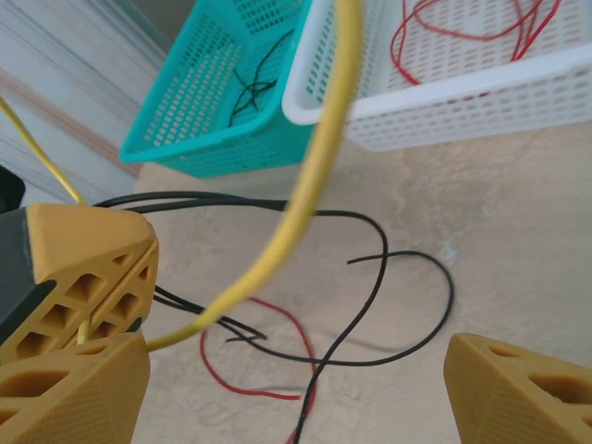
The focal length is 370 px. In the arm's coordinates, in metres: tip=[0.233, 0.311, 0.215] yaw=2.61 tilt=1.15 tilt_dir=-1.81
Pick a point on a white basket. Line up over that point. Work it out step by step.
White basket: at (474, 94)
Where the gripper would land: (466, 419)
Gap right in the picture ~ 0.066 m
Gap up in the picture ~ 0.166 m
Picture right, in the arm's axes = (cos(yaw), sin(yaw)) = (cos(2.61), sin(2.61)) = (-0.862, 0.507)
Picture up, in the arm's axes = (-sin(yaw), cos(yaw)) = (-0.507, -0.862)
Move = gap right * picture right + gap up * picture up = 0.066 * (-0.862, 0.507) + 0.166 * (-0.507, -0.862) = (-0.141, -0.110) m
New position = tip + move = (0.233, 0.311) + (-0.141, -0.110) = (0.092, 0.201) m
Distance to move = sqrt((-0.141)**2 + (-0.110)**2) = 0.179 m
Lined up before the move (within 0.02 m)? 0.179 >= 0.02, so no
